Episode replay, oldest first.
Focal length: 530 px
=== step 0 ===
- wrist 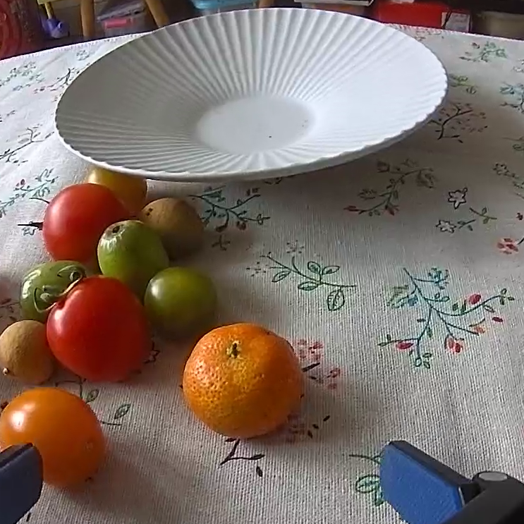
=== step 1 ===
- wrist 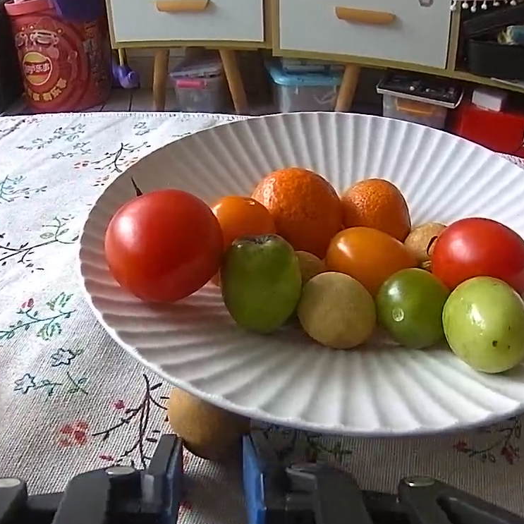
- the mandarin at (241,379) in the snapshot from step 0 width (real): 4 centimeters.
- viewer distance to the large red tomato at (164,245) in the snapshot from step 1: 16 centimeters.
